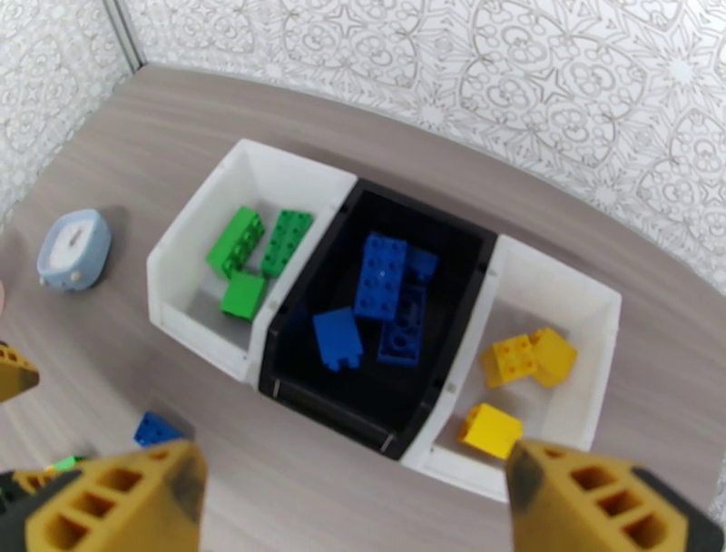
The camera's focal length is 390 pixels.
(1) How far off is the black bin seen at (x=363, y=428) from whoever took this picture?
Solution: Estimated at 25.5 cm.
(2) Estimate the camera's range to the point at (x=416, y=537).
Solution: It's about 25.0 cm away.
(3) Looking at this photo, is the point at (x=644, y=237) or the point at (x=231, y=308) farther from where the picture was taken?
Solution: The point at (x=644, y=237) lies farther out.
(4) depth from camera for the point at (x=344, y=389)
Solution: I'd say 30.1 cm.
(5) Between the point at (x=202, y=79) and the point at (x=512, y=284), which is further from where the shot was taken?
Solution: The point at (x=202, y=79) is further.
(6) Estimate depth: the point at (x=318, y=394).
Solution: Close to 26.0 cm.
